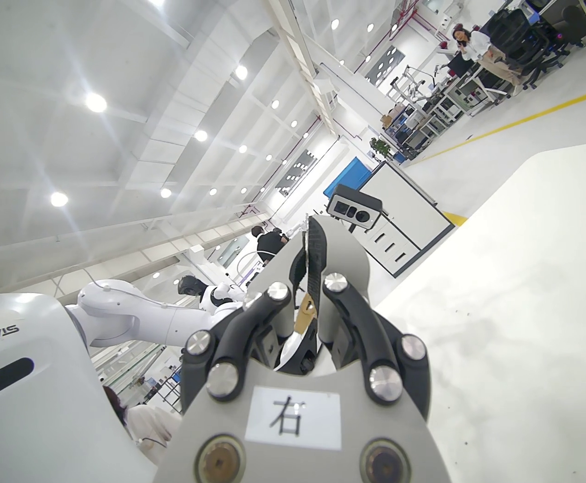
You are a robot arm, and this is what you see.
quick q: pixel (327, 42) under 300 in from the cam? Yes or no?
yes
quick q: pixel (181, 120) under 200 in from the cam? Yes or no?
yes
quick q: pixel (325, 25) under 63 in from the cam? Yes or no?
no
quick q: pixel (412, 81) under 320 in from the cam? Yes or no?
yes
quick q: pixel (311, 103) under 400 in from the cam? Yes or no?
yes
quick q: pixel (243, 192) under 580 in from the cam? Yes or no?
yes
